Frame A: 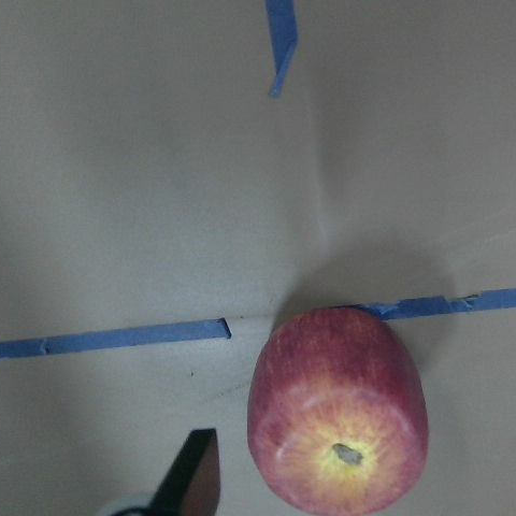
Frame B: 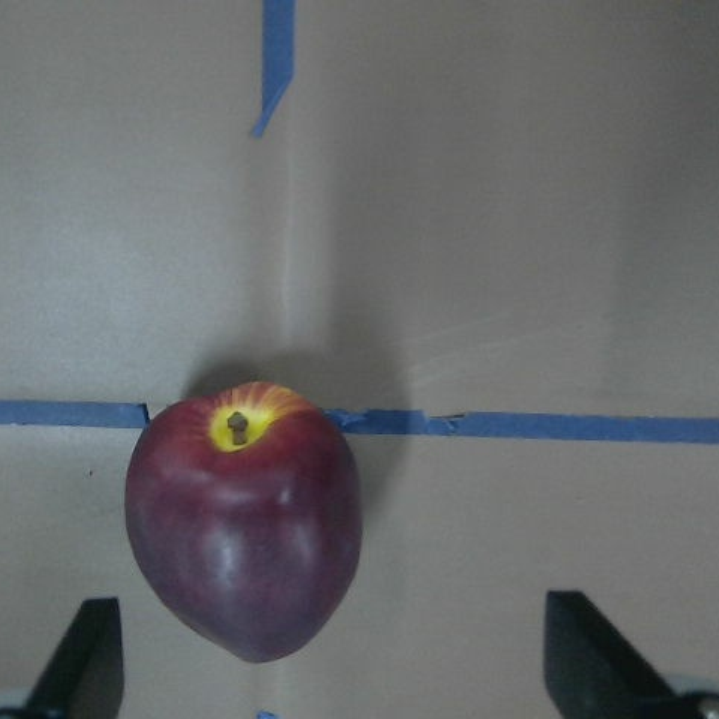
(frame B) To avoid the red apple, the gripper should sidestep right.
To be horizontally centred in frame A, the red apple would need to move left.
